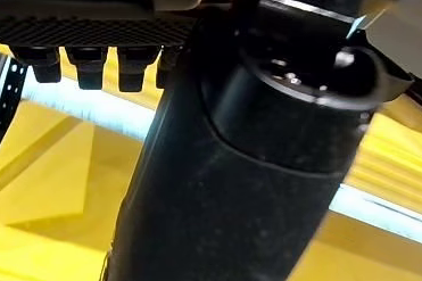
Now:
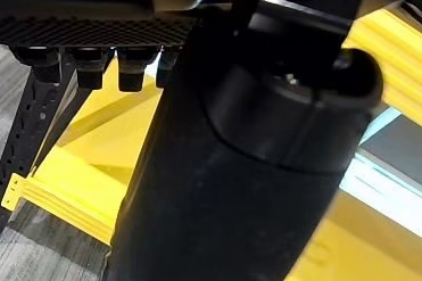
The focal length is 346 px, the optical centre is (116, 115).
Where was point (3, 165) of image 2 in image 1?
out of view
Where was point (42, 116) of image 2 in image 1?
out of view
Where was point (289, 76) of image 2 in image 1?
on the gripper
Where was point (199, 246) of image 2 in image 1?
on the gripper
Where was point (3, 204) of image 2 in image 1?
out of view
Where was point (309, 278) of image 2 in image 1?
hidden
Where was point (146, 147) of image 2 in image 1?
on the gripper
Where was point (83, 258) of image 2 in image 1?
out of view
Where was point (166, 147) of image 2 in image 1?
on the gripper
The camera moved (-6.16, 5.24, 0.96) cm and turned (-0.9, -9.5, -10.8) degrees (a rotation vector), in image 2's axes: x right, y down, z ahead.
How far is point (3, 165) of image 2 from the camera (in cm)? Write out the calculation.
In image 1: out of view, so can't triangulate
Depth by eye ≈ 50.8 cm
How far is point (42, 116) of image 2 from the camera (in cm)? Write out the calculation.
In image 1: out of view, so can't triangulate
Depth by eye ≈ 43.4 cm
